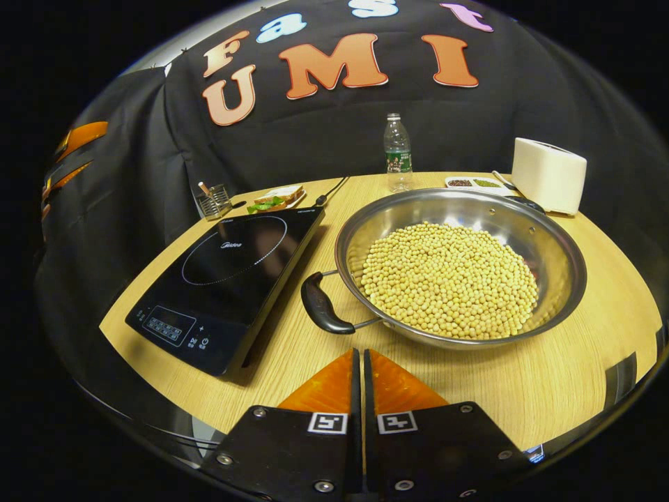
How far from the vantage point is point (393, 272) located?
26.5 centimetres

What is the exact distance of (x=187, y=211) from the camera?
2.764ft

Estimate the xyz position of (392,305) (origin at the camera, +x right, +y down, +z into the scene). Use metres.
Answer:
(0.061, 0.065, 0.226)

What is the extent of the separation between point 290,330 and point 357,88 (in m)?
0.792

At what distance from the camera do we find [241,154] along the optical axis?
2.528 ft

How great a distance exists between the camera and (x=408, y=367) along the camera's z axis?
0.174m

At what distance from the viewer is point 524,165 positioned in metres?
0.335

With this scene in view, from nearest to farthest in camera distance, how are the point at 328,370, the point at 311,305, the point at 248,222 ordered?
1. the point at 328,370
2. the point at 311,305
3. the point at 248,222

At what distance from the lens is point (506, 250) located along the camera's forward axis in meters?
0.236

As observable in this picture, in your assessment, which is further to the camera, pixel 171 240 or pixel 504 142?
pixel 171 240

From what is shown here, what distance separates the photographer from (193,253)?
0.362m

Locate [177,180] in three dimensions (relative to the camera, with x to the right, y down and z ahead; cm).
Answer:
(-69.2, -34.6, 74.1)

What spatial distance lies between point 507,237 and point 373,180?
480mm

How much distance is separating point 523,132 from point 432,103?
14.20 inches

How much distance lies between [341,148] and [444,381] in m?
0.793

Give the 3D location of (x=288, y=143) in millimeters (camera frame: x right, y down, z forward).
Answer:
(-181, -448, 730)

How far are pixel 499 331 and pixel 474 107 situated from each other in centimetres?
78.6

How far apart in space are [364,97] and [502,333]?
0.799 meters

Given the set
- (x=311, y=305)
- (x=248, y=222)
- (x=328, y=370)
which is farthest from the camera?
(x=248, y=222)

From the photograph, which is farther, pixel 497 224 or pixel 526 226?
pixel 497 224

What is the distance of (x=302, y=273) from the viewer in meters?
0.328

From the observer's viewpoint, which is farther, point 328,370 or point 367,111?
point 367,111

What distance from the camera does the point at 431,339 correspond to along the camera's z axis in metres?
0.127
